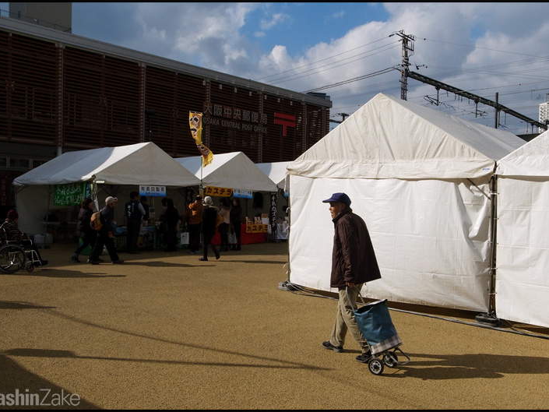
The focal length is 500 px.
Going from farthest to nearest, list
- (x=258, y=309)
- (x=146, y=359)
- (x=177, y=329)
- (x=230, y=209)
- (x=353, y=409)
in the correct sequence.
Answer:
(x=230, y=209)
(x=258, y=309)
(x=177, y=329)
(x=146, y=359)
(x=353, y=409)

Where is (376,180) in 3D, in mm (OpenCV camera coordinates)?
(1590, -401, 7714)

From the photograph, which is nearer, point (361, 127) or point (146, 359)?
point (146, 359)

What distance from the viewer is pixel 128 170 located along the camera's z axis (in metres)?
14.3

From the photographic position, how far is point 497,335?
6161 mm

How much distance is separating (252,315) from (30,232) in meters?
12.6

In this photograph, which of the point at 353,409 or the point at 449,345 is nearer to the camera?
the point at 353,409

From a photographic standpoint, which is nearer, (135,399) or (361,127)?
(135,399)

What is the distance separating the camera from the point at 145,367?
477cm

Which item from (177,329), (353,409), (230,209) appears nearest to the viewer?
(353,409)

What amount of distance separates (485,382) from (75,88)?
20036mm

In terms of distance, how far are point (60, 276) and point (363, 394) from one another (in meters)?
7.60

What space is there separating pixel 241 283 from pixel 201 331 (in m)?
3.45

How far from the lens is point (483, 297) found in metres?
6.60

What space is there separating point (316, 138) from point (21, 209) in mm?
18577

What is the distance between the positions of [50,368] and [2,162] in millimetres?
16652

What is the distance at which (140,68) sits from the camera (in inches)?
888

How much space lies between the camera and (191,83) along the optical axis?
24648 millimetres

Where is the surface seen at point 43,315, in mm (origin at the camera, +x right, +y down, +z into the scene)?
(-3133, 1487, 6728)

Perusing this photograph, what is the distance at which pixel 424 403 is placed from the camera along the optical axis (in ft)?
13.3

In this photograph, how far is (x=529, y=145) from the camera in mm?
6112

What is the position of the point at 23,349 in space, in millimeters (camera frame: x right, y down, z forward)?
(-2641, 1509, 5233)

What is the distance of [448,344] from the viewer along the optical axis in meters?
5.73
